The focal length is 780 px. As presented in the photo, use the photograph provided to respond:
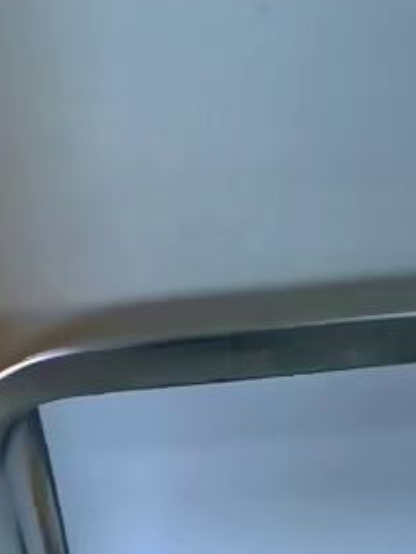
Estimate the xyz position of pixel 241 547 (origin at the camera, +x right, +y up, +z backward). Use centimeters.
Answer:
(1.0, -7.7, -21.6)

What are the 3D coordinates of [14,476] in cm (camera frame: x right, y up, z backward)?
(-4.8, -5.0, -18.6)

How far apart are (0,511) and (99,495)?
3.0cm

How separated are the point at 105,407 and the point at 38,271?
4.0 cm

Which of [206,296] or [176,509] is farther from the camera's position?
[176,509]

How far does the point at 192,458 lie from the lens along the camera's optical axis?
0.202 m

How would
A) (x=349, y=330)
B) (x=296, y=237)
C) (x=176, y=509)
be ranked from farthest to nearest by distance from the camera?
1. (x=176, y=509)
2. (x=296, y=237)
3. (x=349, y=330)

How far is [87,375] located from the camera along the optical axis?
0.157 metres

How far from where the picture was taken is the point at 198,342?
0.517 ft

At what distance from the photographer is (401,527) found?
0.719 feet

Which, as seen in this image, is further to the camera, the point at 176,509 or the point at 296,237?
the point at 176,509

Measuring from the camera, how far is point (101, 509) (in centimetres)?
20.5

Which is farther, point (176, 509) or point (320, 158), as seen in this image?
point (176, 509)

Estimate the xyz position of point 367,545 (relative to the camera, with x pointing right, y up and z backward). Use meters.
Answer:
(0.046, -0.077, -0.220)

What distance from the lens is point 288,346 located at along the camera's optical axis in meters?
0.160

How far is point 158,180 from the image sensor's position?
0.573 ft

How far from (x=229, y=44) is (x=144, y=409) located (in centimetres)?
8.8

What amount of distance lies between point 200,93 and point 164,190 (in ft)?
0.072

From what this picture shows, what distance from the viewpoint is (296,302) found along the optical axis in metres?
0.189

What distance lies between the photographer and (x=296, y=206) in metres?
0.181

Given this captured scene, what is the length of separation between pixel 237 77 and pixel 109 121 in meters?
0.028

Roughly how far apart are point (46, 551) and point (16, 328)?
0.065 meters

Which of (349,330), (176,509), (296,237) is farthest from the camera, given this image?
(176,509)
